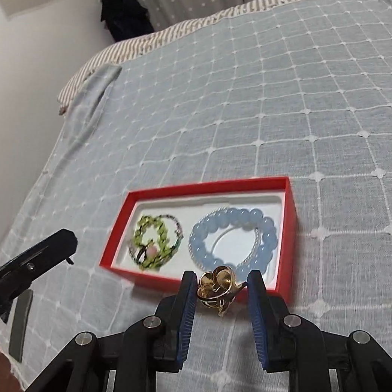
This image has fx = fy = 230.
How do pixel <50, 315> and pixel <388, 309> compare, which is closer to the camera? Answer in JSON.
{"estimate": "pixel <388, 309>"}
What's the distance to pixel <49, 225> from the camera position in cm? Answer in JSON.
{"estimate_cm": 48}
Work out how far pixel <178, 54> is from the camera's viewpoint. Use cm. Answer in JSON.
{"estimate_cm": 70}
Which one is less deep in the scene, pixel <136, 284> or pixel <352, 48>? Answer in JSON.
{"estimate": "pixel <136, 284>"}
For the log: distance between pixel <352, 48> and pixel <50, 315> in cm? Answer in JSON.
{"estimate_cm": 79}
